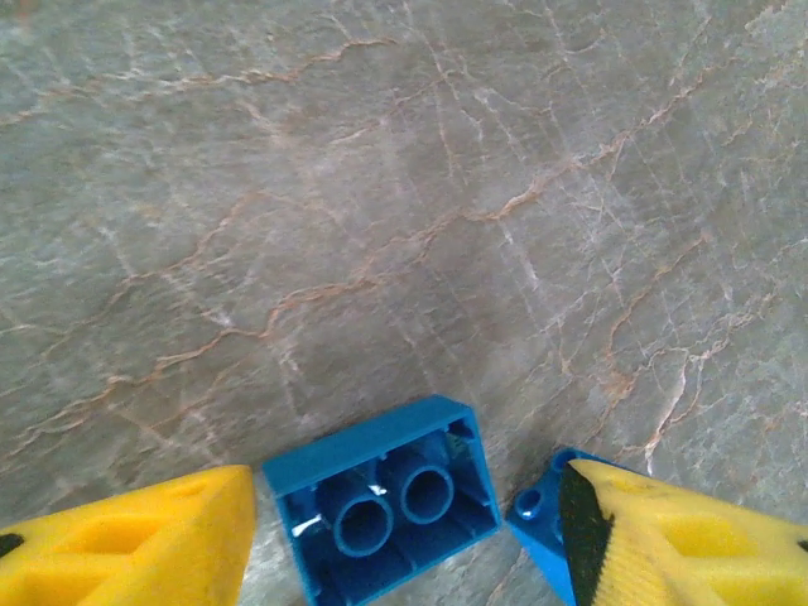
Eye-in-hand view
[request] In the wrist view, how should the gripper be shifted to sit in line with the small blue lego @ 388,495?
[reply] left: 0.1 inches, down: 0.7 inches
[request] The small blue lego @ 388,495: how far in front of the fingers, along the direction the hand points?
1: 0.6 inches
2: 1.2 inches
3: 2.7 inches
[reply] 1: 0.6 inches
